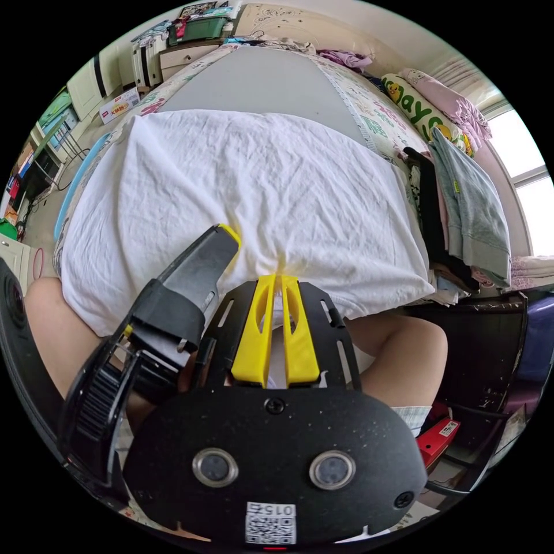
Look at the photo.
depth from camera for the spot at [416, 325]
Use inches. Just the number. 11.7
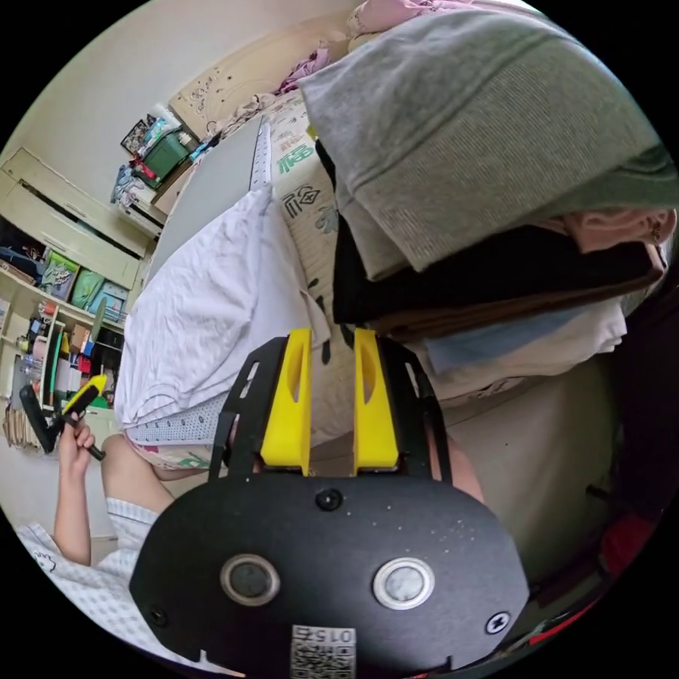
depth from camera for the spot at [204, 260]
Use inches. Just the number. 12.3
